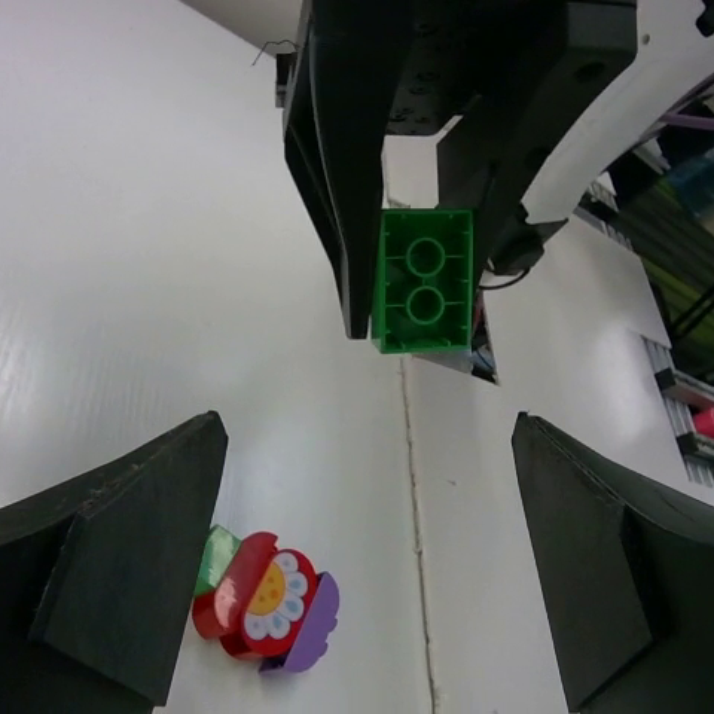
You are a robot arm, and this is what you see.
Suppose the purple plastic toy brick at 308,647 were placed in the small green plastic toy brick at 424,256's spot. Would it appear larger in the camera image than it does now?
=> yes
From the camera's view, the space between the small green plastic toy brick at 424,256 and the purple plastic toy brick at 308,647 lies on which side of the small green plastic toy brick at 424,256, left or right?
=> left
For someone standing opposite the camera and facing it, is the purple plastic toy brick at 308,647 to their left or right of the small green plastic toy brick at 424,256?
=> right
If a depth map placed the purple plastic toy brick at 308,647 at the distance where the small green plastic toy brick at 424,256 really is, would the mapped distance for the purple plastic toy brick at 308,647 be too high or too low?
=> too low
